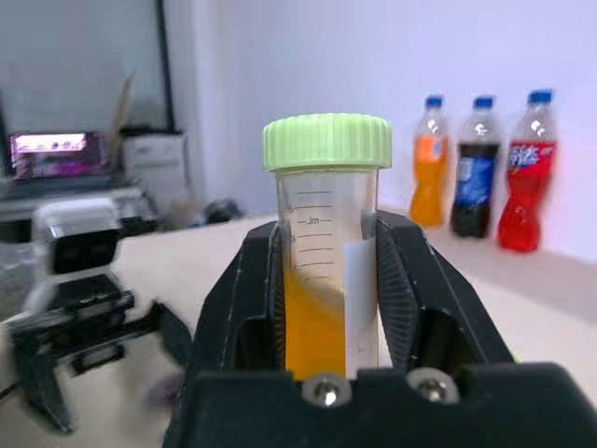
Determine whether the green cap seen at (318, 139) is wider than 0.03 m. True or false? false
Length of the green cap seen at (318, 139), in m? Estimated 0.031 m.
